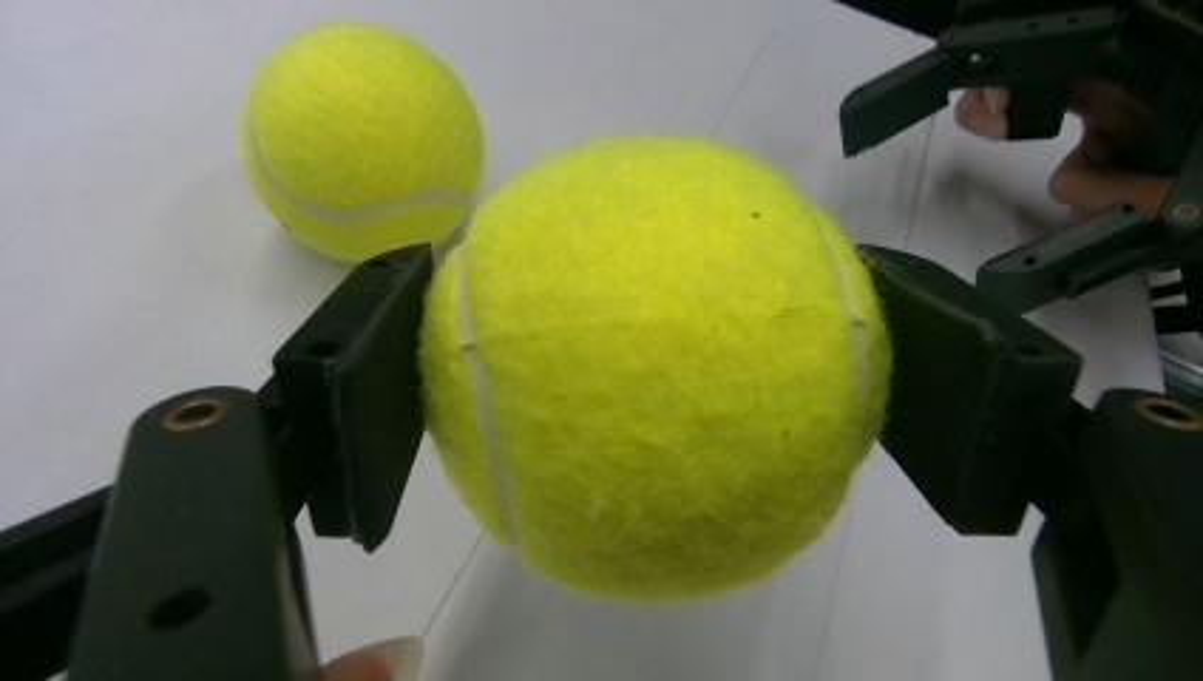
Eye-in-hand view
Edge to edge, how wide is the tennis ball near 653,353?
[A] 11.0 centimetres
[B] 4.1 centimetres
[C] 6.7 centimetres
[C]
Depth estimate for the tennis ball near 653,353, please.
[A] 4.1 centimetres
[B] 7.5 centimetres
[B]
